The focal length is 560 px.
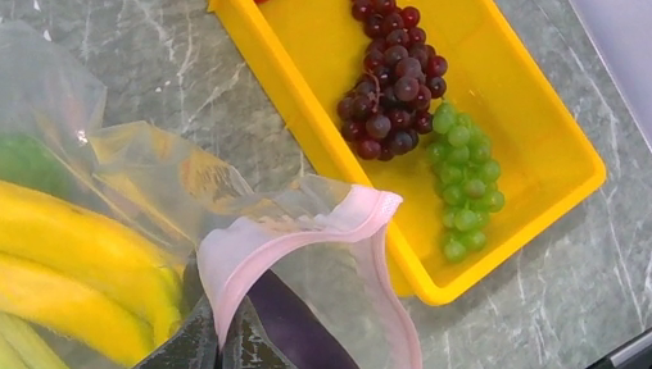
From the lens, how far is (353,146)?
19.33 inches

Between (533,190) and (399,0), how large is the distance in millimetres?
234

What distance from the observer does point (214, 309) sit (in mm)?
122

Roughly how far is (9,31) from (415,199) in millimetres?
366

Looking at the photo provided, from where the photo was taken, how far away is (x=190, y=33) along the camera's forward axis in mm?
483

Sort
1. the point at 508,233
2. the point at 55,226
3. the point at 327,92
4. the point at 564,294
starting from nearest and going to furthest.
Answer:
the point at 55,226 < the point at 508,233 < the point at 327,92 < the point at 564,294

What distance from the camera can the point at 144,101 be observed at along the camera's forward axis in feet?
1.445

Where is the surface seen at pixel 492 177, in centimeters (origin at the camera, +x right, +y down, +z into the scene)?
(14.2, -0.5, 50.4)

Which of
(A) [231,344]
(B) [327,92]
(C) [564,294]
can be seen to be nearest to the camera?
(A) [231,344]

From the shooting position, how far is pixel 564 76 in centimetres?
67.6

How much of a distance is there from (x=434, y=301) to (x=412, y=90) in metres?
0.173

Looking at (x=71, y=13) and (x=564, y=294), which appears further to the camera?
(x=564, y=294)

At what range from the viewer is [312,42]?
1.746 ft

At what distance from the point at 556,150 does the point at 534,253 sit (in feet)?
0.325

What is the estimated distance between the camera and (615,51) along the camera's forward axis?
2.468 ft

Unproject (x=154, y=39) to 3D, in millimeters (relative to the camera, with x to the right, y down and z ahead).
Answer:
(-145, -123, 465)

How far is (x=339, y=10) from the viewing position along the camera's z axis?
56.1cm

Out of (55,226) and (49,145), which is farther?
(49,145)

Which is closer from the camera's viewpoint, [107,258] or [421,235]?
[107,258]

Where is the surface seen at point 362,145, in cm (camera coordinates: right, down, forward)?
(2.9, -3.2, 47.5)

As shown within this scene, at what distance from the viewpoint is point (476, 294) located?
513mm

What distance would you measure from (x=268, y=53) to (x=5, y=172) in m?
0.212

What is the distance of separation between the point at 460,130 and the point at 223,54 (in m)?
0.213
